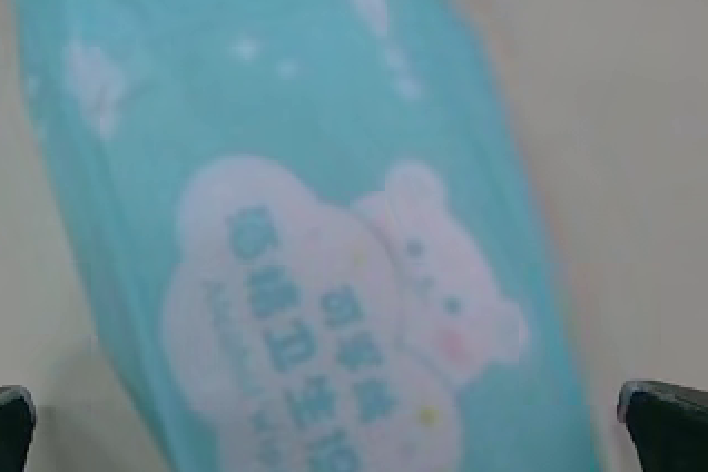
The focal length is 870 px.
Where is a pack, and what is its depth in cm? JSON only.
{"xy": [335, 437], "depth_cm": 8.1}
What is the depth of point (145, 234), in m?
0.087
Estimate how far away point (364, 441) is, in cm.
8.1
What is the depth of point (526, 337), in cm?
8.3
